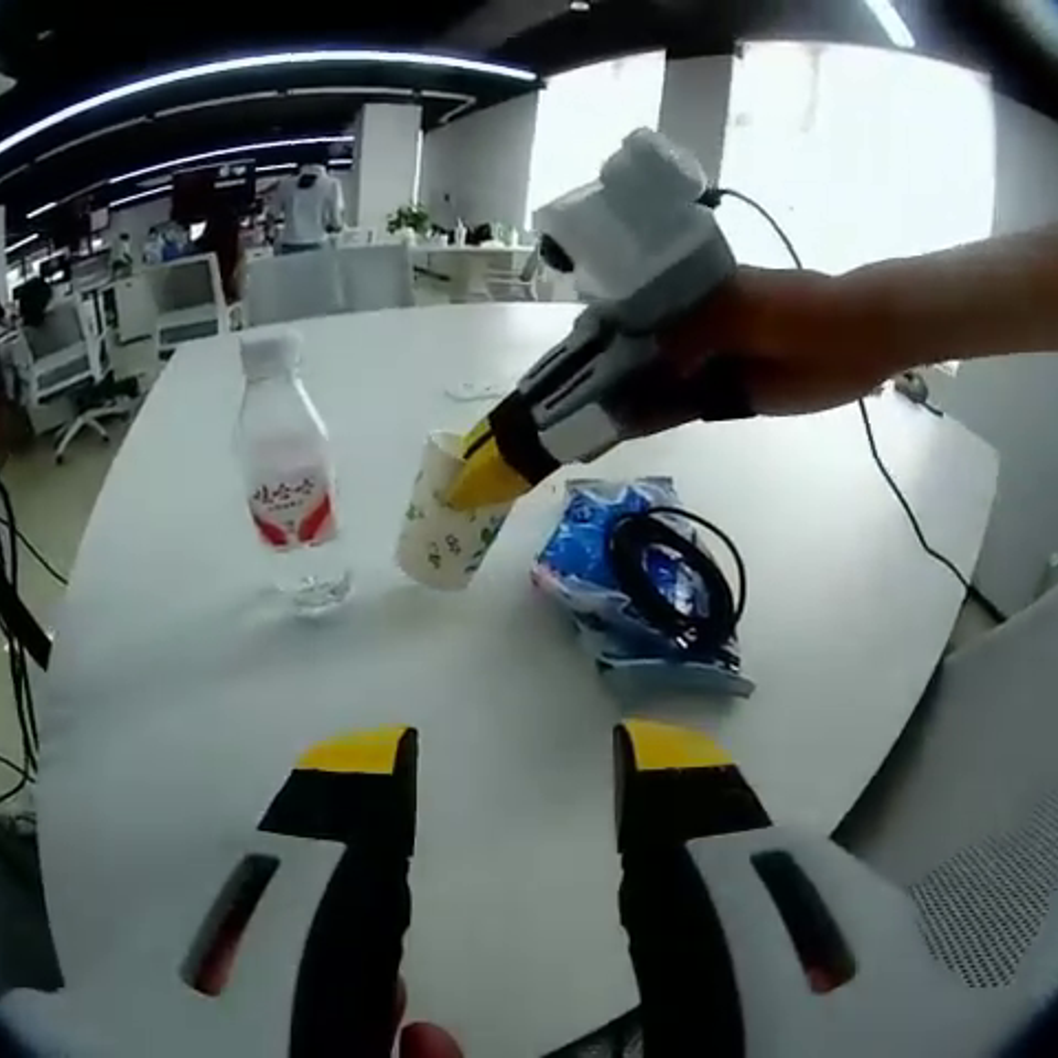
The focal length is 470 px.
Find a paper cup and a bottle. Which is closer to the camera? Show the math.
Paper cup: pixel (446, 541), depth ≈ 25.5 cm
Bottle: pixel (285, 457), depth ≈ 20.6 cm
Compare the depths: 20.6 < 25.5
Closer to the camera: bottle
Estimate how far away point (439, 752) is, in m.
0.22
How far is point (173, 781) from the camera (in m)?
0.17
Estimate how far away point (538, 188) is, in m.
3.80
